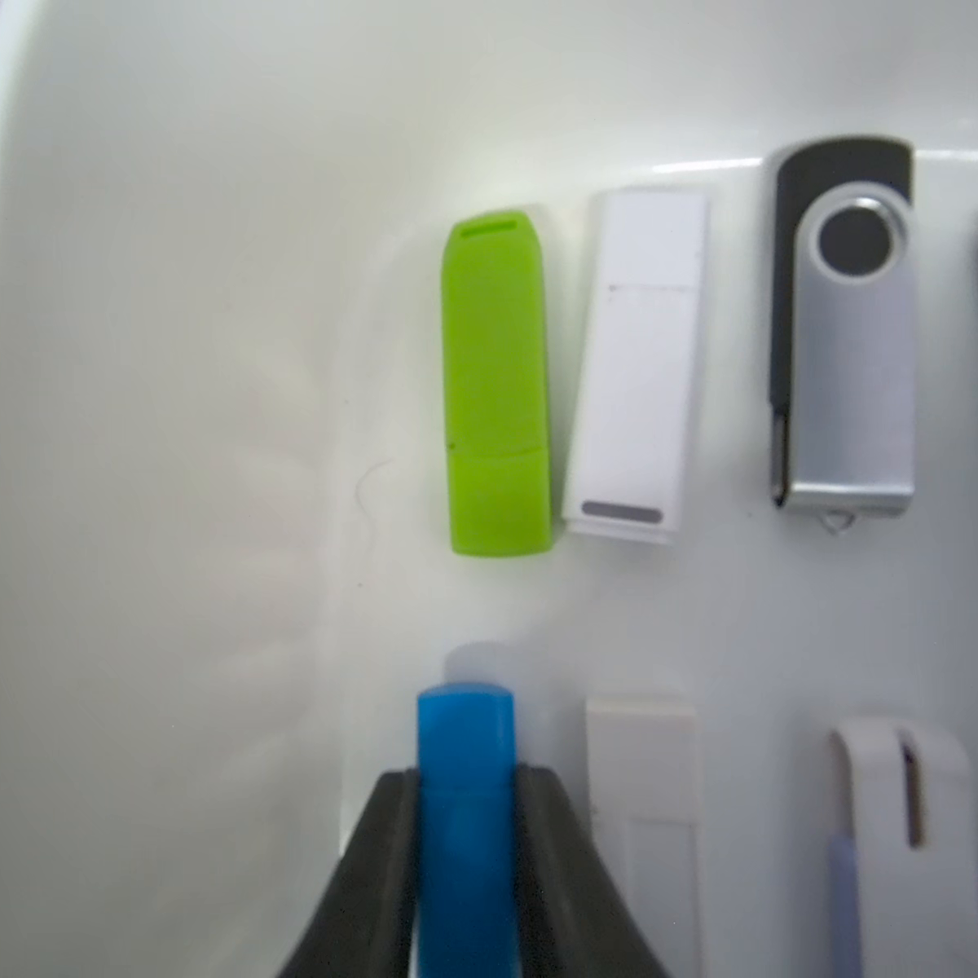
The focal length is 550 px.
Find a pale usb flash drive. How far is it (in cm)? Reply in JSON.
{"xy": [643, 320], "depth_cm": 9.9}
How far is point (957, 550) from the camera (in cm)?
9.1
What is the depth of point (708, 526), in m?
0.100
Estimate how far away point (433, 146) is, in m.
0.095
